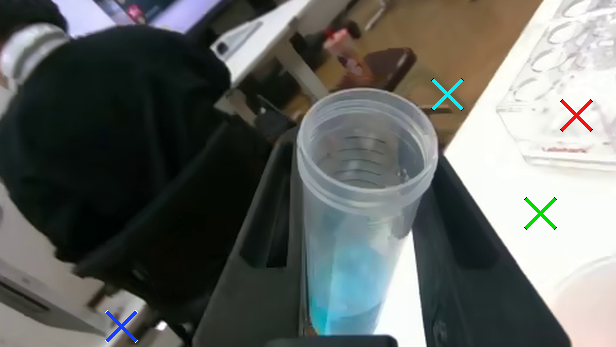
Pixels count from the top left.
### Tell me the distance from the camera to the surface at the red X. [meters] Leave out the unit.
0.33

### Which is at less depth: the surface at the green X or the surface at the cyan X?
surface at the green X

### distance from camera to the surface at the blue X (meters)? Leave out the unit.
1.68

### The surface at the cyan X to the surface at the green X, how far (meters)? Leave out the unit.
1.10

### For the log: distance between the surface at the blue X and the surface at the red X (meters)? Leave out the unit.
1.80

